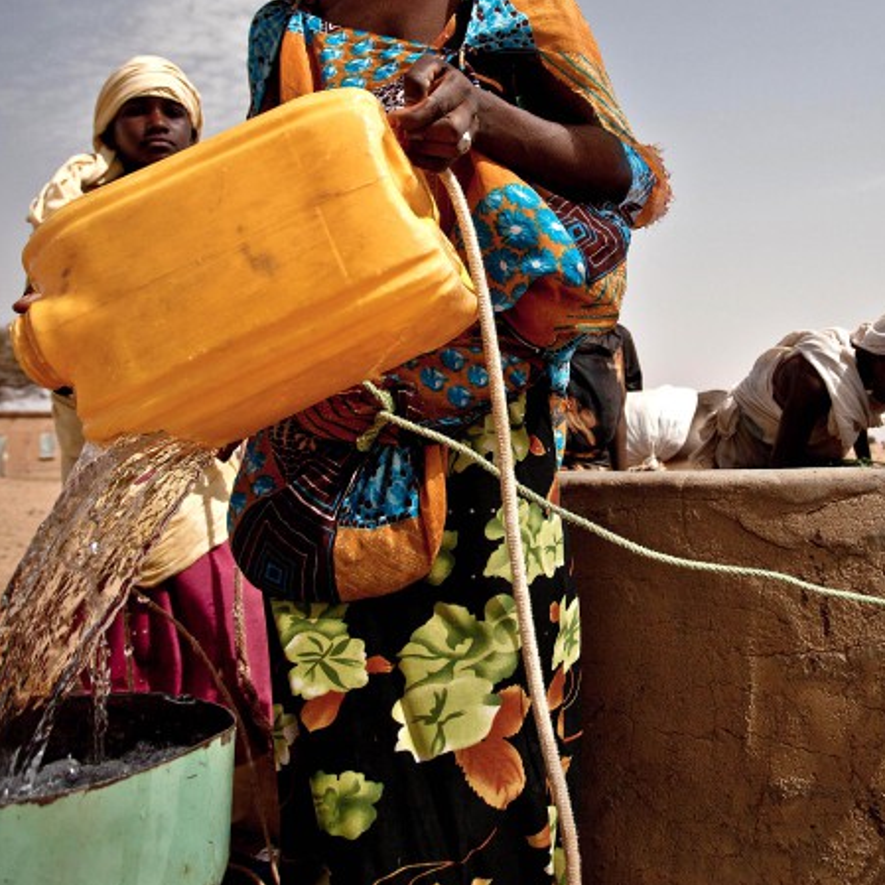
Q1. Sanity check: how long is the yellow jerry can @ (243, 278) really? [metres] Reply in plain English.
A1. It's about 0.38 meters long.

Q2. Which is the more faraway one, the yellow jerry can @ (243, 278) or the woman in yellow headscarf @ (200, 523)? Reply in plain English.
A2. That would be the woman in yellow headscarf.

Q3. check: width of the yellow jerry can @ (243, 278) < 0.12 meters?
A3. no

